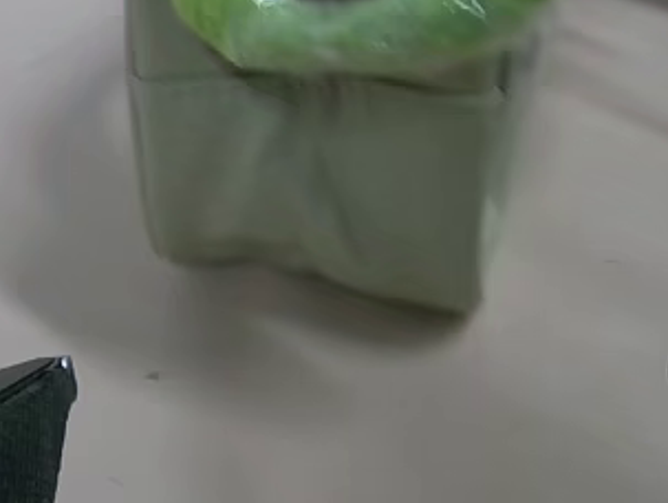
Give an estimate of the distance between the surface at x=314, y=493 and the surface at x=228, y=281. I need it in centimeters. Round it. Looks like 8 cm.
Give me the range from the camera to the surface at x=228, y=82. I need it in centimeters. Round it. I'd say 21 cm.
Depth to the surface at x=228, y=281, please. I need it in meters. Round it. Maybe 0.25 m.
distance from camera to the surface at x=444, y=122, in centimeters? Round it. Maybe 20 cm.
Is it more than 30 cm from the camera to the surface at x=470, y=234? No.
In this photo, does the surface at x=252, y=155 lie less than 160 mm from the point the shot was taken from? No.
